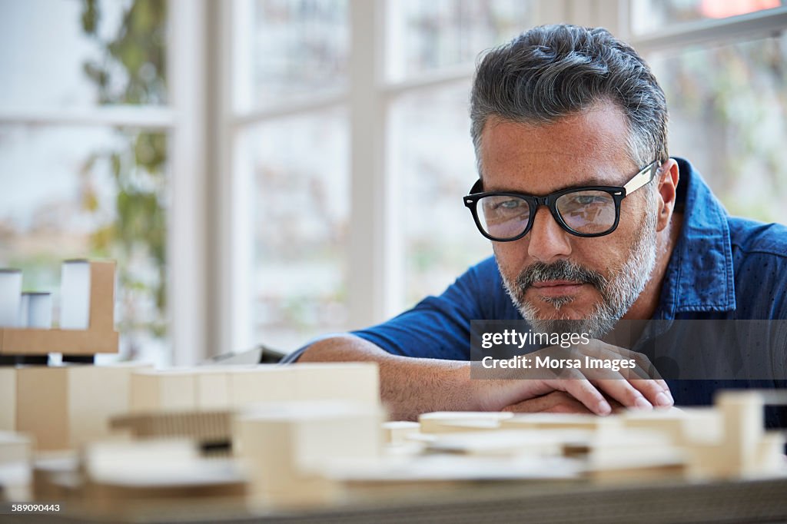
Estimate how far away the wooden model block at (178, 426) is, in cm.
112.4
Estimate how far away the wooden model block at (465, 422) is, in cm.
132.2
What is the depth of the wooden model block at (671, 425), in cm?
113.4
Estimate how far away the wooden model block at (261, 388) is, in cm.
128.0
